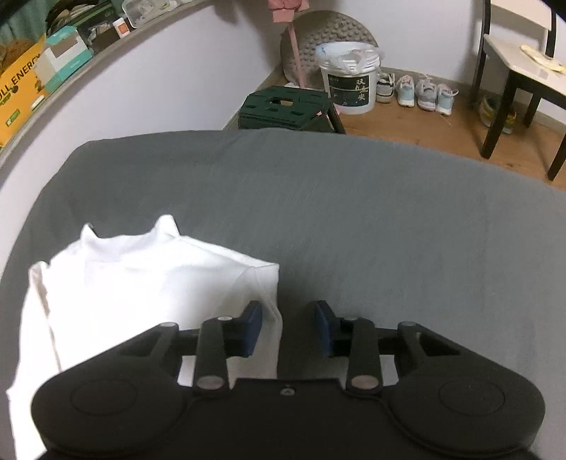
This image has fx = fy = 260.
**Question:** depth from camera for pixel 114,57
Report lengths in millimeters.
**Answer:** Depth: 452 mm.

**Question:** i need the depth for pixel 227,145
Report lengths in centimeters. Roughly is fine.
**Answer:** The depth is 28 cm.

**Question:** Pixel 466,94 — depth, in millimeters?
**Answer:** Close to 950 mm.

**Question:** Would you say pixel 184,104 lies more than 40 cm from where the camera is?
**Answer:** yes

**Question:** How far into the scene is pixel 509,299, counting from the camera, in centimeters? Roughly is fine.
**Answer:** Close to 14 cm.

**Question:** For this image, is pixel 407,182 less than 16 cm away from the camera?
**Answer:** no

